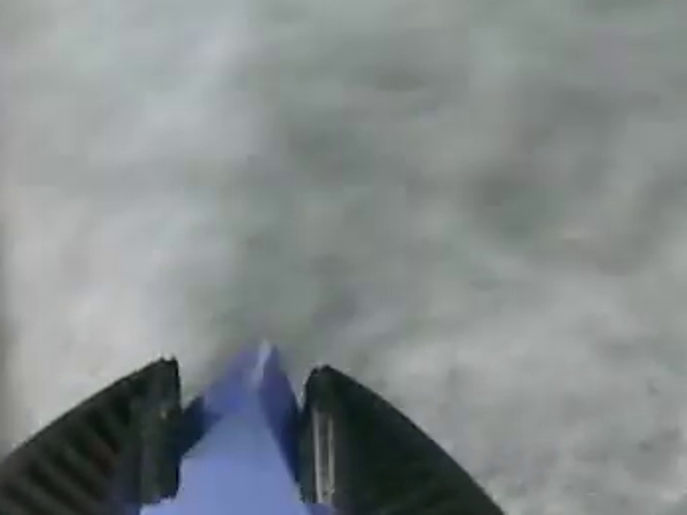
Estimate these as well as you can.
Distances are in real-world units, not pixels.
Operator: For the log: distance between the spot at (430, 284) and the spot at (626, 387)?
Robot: 36 millimeters.
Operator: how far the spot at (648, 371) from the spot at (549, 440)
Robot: 19 millimeters.
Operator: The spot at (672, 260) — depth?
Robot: 135 millimeters.
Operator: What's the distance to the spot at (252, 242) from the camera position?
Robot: 130 millimeters.
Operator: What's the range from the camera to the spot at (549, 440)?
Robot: 151 millimeters.
